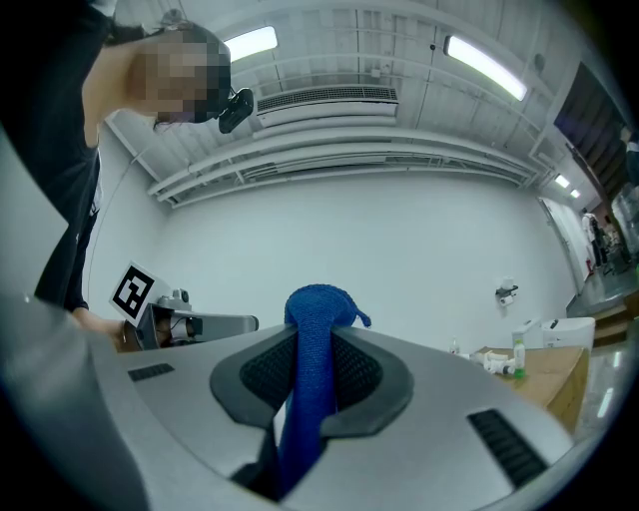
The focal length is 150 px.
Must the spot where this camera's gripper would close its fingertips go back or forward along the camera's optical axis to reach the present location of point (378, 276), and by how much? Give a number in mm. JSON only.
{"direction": "forward", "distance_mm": 978}

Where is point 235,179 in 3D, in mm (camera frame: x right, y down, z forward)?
(-1134, -998, 1817)

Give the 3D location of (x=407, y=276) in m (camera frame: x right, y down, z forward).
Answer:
(0.699, 0.199, 1.052)

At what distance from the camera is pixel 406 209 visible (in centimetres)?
132.8

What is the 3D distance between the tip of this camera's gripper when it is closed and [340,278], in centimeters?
103.7

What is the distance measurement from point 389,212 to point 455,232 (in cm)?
70.2

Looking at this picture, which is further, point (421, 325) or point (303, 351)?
point (421, 325)

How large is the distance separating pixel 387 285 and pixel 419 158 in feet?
5.45

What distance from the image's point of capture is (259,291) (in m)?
1.14

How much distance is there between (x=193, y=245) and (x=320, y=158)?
1.76m

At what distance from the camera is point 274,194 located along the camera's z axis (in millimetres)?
1622

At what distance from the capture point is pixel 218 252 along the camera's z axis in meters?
1.37

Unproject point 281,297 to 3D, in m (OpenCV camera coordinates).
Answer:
(-0.276, 0.356, 1.103)

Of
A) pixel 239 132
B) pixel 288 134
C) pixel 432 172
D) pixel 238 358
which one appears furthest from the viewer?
pixel 432 172

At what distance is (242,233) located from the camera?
143.1 cm

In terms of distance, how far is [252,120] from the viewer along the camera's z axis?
1261mm

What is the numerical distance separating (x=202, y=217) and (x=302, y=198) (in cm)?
134.4

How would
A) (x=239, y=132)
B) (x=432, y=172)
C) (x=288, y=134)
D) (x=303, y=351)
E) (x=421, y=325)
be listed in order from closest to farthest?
(x=303, y=351) → (x=421, y=325) → (x=288, y=134) → (x=239, y=132) → (x=432, y=172)

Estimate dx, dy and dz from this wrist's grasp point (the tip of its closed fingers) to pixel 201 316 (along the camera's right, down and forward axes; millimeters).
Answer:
(-123, 21, 30)

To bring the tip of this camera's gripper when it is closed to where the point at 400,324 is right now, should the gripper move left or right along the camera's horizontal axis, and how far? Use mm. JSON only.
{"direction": "right", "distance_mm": 592}

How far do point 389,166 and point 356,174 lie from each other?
395 mm

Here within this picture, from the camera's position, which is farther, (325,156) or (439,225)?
(325,156)

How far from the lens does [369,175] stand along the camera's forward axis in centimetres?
159.0

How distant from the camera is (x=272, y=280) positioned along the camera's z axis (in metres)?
1.17

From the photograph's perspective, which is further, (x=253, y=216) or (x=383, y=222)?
(x=253, y=216)

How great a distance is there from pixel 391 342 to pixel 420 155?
213.0cm

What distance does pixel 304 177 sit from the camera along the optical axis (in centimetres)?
156.9
